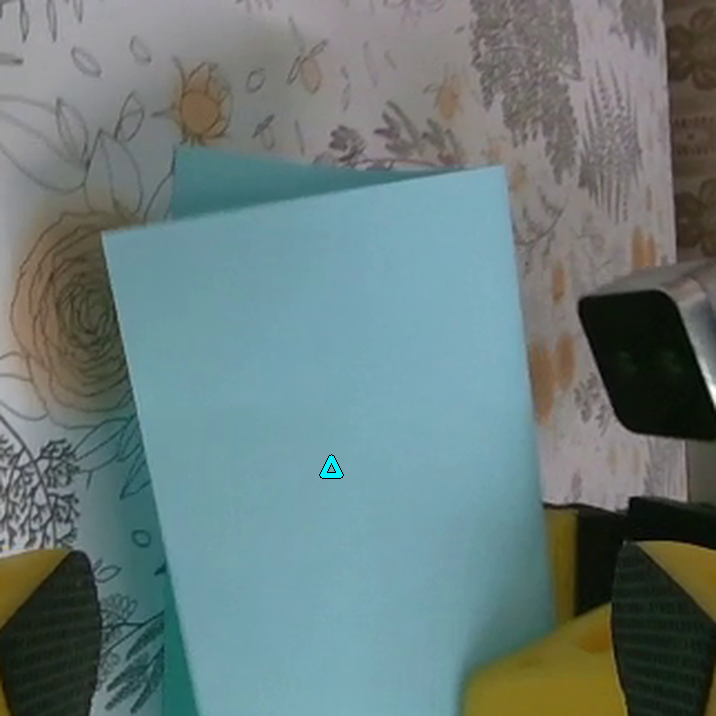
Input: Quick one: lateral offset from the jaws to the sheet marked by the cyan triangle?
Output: Left: 3 mm
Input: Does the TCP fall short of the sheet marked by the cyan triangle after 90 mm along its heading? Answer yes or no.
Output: No
